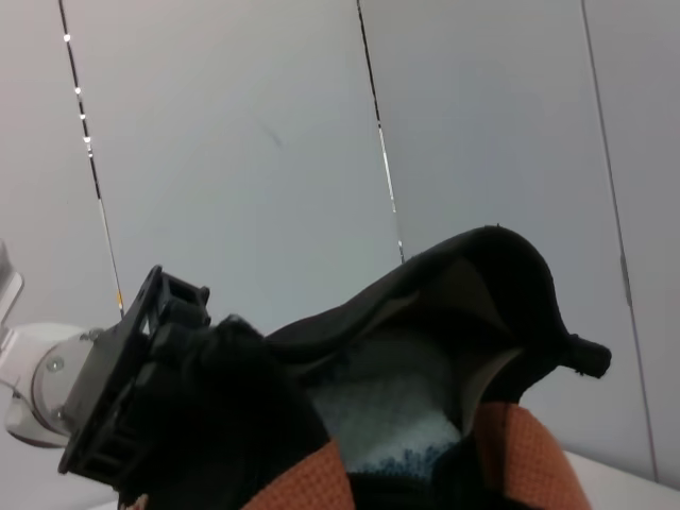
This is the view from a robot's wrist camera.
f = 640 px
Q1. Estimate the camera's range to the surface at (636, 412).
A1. approximately 0.621 m

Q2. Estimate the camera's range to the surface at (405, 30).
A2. approximately 0.847 m

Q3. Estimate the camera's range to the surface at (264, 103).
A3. approximately 0.871 m

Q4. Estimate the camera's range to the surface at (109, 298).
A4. approximately 0.797 m

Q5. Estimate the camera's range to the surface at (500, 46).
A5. approximately 0.699 m

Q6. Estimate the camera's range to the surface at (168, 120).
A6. approximately 0.820 m

